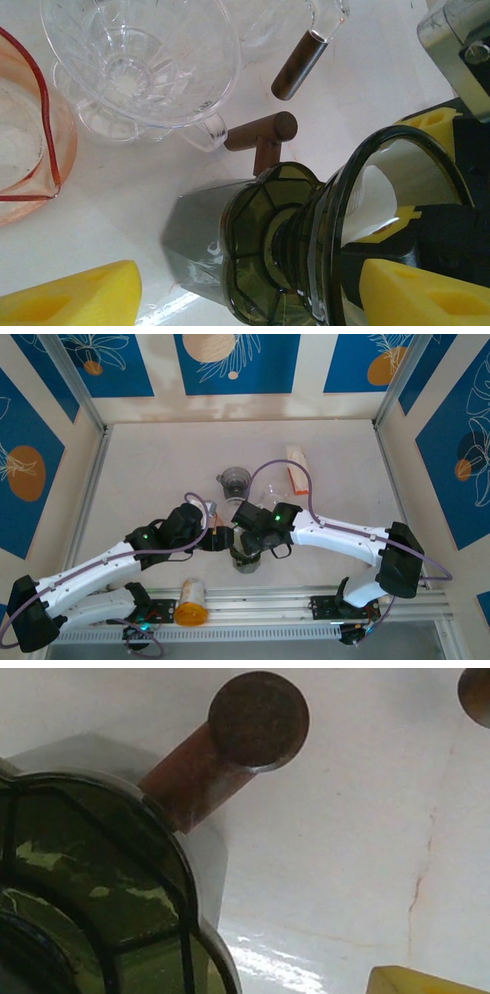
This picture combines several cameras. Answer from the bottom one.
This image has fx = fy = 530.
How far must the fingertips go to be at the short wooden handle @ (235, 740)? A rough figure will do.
2 inches

